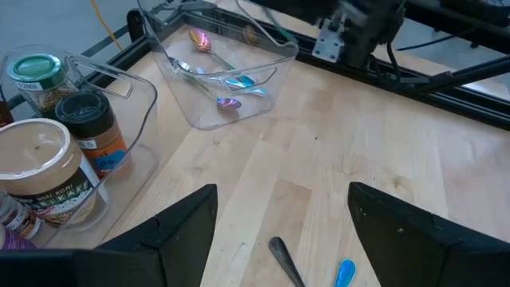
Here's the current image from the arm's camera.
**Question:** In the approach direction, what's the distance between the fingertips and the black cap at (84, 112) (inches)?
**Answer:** About 5.3 inches

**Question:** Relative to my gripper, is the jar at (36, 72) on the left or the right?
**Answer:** Left

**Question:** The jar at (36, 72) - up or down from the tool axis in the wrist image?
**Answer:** Up

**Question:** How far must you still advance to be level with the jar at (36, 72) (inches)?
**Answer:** About 6.2 inches

